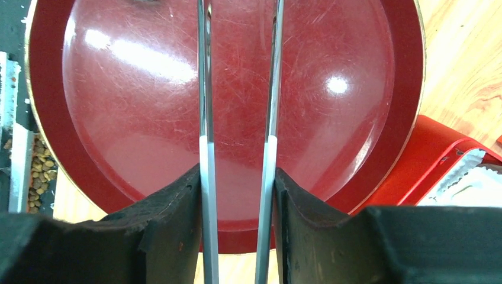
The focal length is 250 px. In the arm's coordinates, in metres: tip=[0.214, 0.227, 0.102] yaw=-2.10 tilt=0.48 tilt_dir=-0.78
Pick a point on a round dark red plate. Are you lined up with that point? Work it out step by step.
Round dark red plate: pixel (112, 47)
Spot straight below the gripper: (231, 122)
Gap right in the image ≈ -0.088 m
Gap up in the image ≈ 0.065 m
Image right, in the arm's axes = (cos(yaw), sin(yaw)) = (cos(-2.10), sin(-2.10)) = (-0.505, -0.863)
Image up, in the arm's axes = (-sin(yaw), cos(yaw)) = (0.863, -0.505)
Move = gap right · image right + gap up · image up = -0.088 · (-0.505, -0.863) + 0.065 · (0.863, -0.505) = (0.101, 0.043) m
Goal = tip + move = (0.214, 0.227) + (0.101, 0.043) = (0.315, 0.270) m
Distance to move = √(0.101² + 0.043²) = 0.110 m
Lined up (within 0.02 m)? 0.110 ≥ 0.02, so no
